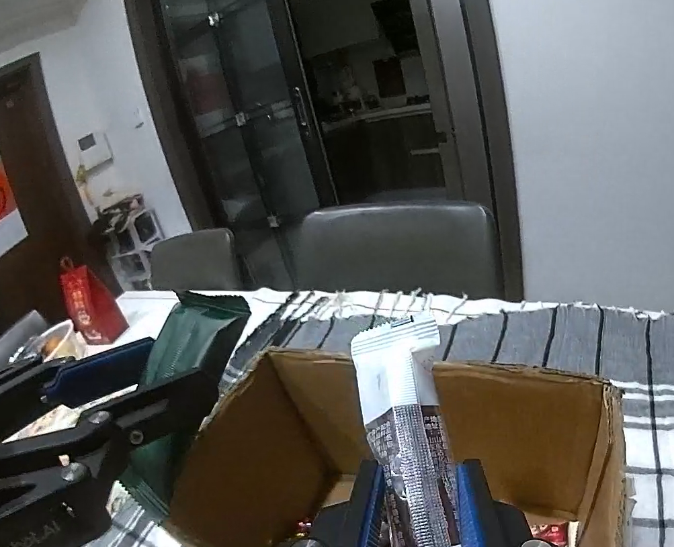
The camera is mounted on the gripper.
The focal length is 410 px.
The camera is separated from point <206, 336> by 16 cm.
The image puts point <177, 76> at a depth of 178 cm.
The depth gap between point <301, 84> and the farther point <333, 102> is 222 cm.
For point <517, 289> versus point <363, 248>, closer to the camera is point <363, 248>.
